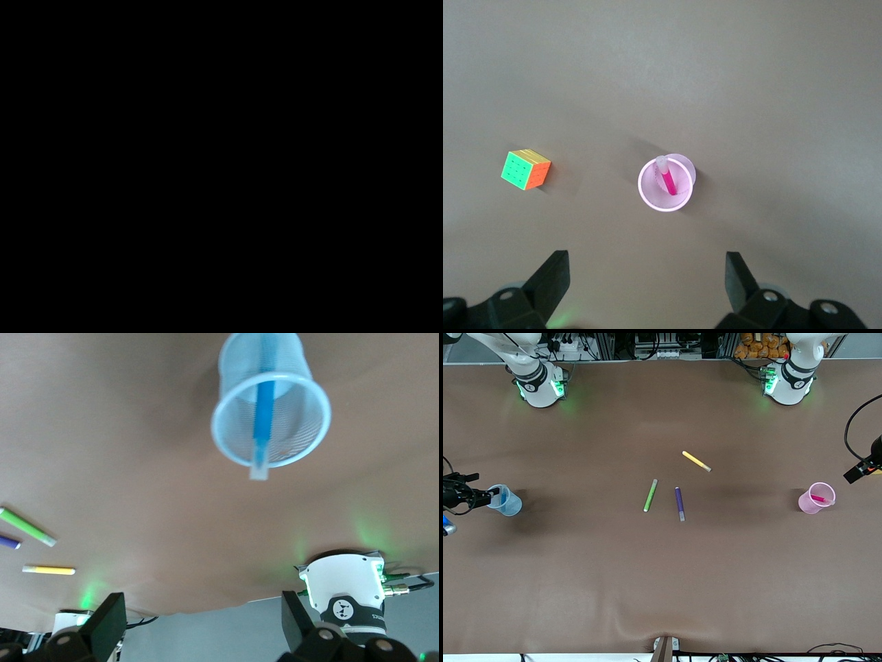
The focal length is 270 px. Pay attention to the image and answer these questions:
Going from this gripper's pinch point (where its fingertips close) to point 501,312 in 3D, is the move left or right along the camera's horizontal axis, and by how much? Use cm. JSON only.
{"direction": "left", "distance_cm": 4.8}

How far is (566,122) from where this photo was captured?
1.819ft

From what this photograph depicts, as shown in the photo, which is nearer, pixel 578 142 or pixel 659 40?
pixel 659 40

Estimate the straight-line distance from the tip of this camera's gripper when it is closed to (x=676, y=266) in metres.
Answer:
0.416

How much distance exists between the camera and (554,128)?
563 millimetres

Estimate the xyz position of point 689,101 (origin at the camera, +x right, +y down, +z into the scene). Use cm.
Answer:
(4.7, -12.4, 49.7)

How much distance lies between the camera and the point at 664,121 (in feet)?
1.680

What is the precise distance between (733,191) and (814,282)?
0.229m

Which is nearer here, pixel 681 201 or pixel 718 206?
pixel 681 201

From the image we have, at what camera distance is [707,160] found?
19.94 inches

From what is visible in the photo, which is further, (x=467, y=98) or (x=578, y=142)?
(x=467, y=98)

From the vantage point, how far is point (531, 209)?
1.986 feet

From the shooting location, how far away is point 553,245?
608mm

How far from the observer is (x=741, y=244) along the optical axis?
0.518m

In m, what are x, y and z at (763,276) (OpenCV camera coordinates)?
(0.195, 0.214, 0.518)

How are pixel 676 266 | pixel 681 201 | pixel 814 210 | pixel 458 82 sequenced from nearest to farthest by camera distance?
pixel 681 201
pixel 814 210
pixel 676 266
pixel 458 82

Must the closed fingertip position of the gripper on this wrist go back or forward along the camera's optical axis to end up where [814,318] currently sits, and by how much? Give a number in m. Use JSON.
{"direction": "back", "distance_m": 0.071}

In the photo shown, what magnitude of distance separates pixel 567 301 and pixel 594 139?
15.46 inches

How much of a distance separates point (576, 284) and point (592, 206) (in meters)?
0.199

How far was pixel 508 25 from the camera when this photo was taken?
1.797ft

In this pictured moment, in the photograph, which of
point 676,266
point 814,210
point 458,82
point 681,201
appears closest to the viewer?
point 681,201

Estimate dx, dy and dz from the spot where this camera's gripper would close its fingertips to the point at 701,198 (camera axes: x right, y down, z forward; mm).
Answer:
(82, -2, 356)

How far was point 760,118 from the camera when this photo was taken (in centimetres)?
47.6

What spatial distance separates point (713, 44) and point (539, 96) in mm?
366

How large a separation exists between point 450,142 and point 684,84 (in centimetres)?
56.5

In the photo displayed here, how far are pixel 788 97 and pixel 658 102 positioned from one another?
0.232 metres

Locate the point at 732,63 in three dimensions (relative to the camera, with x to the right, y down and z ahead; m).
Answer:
(0.121, -0.185, 0.471)
